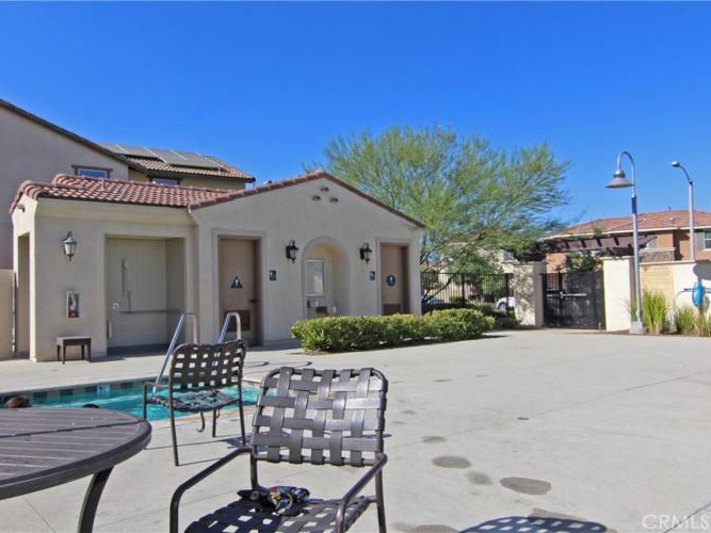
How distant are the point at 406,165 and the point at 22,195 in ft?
42.8

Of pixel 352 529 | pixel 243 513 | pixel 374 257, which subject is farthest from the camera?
pixel 374 257

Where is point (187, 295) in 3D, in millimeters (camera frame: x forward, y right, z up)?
(15054, -4293, -747)

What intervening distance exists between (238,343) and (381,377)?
2900 millimetres

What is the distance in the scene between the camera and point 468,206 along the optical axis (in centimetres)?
2212

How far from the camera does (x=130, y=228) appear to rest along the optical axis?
47.2 ft

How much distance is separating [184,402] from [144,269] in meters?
10.8

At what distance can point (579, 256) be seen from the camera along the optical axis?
2476 centimetres

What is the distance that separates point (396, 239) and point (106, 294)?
893 centimetres

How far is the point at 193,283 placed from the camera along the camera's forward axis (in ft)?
49.6

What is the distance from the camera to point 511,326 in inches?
864

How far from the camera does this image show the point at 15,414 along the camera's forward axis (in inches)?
119

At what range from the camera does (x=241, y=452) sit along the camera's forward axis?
2957mm

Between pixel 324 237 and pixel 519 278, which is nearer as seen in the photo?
pixel 324 237

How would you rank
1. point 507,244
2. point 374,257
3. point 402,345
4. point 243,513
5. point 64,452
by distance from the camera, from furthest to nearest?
point 507,244, point 374,257, point 402,345, point 243,513, point 64,452

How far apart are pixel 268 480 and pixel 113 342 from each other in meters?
11.7

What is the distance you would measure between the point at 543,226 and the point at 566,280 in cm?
270

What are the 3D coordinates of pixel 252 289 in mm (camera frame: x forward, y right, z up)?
(16422, -2878, -638)

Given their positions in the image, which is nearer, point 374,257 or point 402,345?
point 402,345

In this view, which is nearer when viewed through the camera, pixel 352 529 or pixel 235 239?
pixel 352 529

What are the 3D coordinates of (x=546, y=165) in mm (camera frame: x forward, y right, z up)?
(22512, 7357, 3882)

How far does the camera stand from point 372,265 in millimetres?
18572

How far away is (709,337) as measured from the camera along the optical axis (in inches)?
613
